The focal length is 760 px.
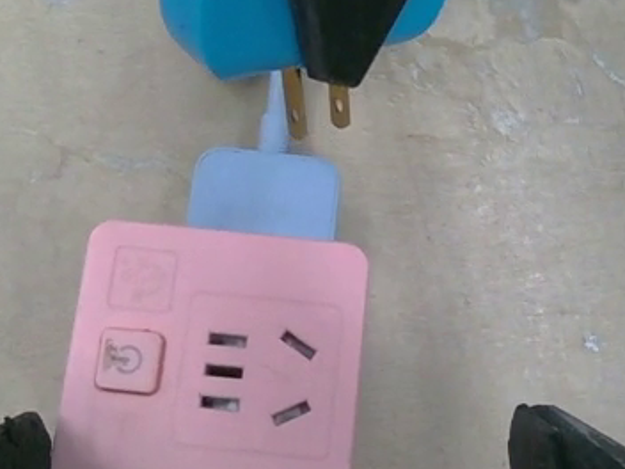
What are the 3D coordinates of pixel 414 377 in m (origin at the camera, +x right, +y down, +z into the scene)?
(0.032, 0.045, 0.237)

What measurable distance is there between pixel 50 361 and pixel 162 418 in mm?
103

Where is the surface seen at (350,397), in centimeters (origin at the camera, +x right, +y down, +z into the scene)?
(0.8, 3.2, 14.9)

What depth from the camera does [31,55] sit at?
0.888 feet

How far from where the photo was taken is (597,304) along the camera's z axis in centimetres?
24.5

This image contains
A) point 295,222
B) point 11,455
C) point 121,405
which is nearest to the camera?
point 11,455

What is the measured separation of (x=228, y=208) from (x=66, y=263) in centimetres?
6.1

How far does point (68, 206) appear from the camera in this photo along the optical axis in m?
0.253

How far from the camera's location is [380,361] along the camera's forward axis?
23.8cm

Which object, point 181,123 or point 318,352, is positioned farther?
point 181,123

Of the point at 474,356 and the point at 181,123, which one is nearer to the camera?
the point at 474,356

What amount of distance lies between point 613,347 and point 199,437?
5.98 inches

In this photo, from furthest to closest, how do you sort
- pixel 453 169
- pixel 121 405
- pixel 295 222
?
pixel 453 169 > pixel 295 222 > pixel 121 405

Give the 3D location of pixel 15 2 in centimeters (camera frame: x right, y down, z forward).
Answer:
(-10.4, -8.1, 27.8)

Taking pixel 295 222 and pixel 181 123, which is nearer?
pixel 295 222

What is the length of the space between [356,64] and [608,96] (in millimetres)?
144

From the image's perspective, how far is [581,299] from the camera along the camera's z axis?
24.6cm

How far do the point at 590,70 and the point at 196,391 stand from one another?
0.640ft

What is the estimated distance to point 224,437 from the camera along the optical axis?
0.481ft

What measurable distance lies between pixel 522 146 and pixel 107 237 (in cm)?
15.8

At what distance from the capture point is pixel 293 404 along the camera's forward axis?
14.8 centimetres

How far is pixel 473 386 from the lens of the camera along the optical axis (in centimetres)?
23.6

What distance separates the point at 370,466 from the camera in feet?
0.747
